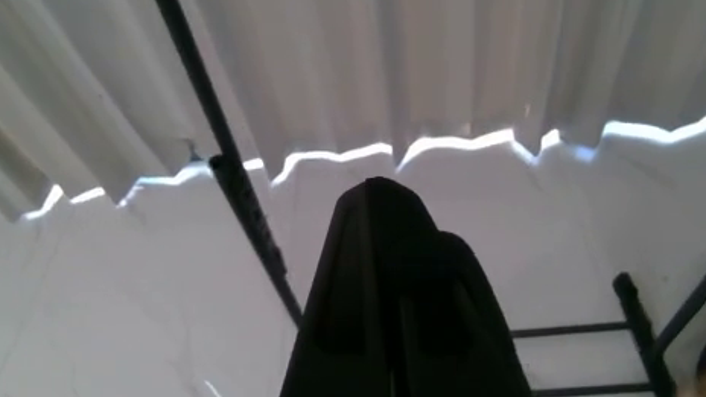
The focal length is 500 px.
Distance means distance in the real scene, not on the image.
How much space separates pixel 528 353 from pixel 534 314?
0.344 ft

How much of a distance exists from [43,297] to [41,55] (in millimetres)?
682

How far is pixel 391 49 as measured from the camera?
1270 mm

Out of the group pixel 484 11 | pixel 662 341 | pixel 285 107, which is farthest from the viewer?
pixel 285 107

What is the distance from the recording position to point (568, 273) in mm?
1261

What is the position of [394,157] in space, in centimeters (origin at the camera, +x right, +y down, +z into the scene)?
(12.7, -12.4, 152.3)

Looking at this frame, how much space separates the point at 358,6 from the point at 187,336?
36.56 inches

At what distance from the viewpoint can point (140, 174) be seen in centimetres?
159.3

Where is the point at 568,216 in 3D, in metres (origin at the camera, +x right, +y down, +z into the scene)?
(0.583, 0.051, 1.362)

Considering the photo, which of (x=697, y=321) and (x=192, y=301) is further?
(x=192, y=301)

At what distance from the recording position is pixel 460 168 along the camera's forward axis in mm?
1503

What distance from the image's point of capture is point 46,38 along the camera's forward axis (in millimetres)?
1188

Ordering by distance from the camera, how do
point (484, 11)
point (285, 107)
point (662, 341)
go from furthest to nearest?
point (285, 107) → point (484, 11) → point (662, 341)

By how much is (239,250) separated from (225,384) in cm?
38.3

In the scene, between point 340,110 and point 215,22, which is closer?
point 215,22

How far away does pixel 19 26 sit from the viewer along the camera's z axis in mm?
1154

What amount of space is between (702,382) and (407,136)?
0.925 m

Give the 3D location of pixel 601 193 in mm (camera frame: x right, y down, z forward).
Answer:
(688, -11, 1393)

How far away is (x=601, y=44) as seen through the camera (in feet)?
4.138

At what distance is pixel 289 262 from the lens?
1370mm

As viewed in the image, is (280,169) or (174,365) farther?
(280,169)

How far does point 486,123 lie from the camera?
149.7 cm

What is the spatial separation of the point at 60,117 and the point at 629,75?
1560 mm
